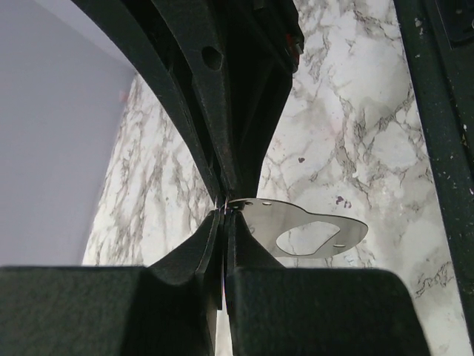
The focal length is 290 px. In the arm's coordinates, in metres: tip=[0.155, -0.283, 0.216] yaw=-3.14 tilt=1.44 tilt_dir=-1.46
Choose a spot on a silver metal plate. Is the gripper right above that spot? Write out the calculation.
Silver metal plate: at (269, 218)
Going straight down, the gripper lands at: (261, 234)
Offset right in the image ≈ 0.009 m
Offset up in the image ≈ 0.006 m
Image right, in the arm's axes = (cos(yaw), sin(yaw)) = (cos(-3.14), sin(-3.14)) = (-1.000, -0.002)
Image up, in the arm's axes = (-sin(yaw), cos(yaw)) = (0.002, -1.000)
Move = offset right * image right + offset up * image up = 0.009 * (-1.000, -0.002) + 0.006 * (0.002, -1.000) = (-0.009, -0.006) m
Goal = tip + move = (0.155, -0.283) + (-0.009, -0.006) = (0.146, -0.289) m
Distance to move = sqrt((-0.009)^2 + (-0.006)^2) = 0.011 m
Lined up (within 0.02 m)? 0.011 < 0.02, so yes
